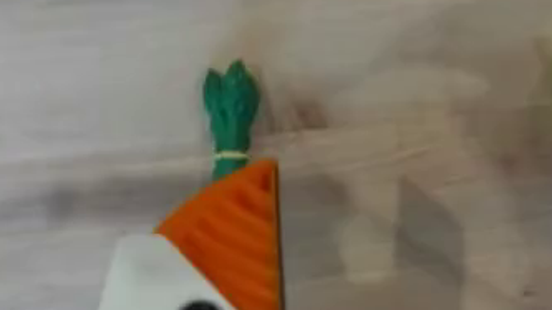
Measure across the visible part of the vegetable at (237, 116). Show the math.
True size ≈ 3.1 cm
Endpoints: (207, 121), (258, 114)
Apparent size = √((258 - 207)² + (121 - 114)²) = 51 px
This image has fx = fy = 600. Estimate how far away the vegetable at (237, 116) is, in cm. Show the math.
Distance from the camera = focal length · true size / apparent size = 600 · 3.1 / 51 = 36.5 cm
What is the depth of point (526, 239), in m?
0.39
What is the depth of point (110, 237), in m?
0.35
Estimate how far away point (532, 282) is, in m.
0.38
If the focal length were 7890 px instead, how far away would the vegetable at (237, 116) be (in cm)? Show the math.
Distance from the camera = focal length · true size / apparent size = 7890 · 3.1 / 51 = 479.6 cm
